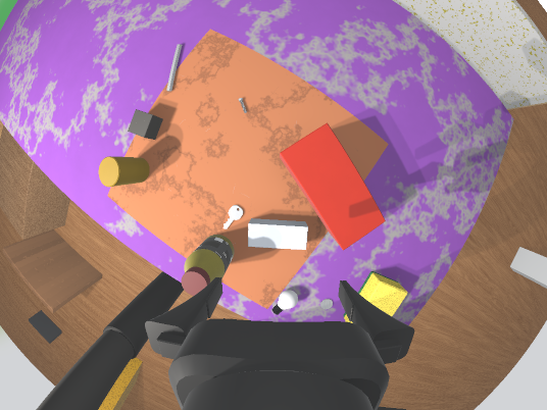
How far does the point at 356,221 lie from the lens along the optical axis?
244 millimetres

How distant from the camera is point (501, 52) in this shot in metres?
0.22

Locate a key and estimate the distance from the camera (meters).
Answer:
[233, 215], 0.331 meters

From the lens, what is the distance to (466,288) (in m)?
1.35

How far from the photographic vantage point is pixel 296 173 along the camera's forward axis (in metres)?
0.24

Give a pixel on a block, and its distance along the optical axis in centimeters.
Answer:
(278, 234), 30.3 centimeters

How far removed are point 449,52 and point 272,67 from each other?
1.090ft

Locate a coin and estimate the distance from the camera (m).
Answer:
(327, 304), 0.351 m

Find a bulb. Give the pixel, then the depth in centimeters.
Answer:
(286,301), 32.3 centimeters

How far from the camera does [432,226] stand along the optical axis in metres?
0.33

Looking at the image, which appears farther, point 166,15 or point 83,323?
point 83,323

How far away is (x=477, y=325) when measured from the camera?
4.640 ft

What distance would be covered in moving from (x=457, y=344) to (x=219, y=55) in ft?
8.60

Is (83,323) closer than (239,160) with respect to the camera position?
No

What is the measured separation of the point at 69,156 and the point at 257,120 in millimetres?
367

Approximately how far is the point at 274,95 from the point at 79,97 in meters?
0.38

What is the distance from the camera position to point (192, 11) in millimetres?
286

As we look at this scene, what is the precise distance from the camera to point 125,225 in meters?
0.34

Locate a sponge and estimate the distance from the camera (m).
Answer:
(382, 293), 0.305 m

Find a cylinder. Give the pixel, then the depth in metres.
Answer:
(122, 170), 0.256 metres

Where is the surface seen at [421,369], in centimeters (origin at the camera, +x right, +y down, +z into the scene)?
(135.2, 152.5, 148.4)

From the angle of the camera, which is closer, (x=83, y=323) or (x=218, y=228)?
(x=218, y=228)

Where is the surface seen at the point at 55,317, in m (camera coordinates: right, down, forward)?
(-2.308, 1.140, 1.508)
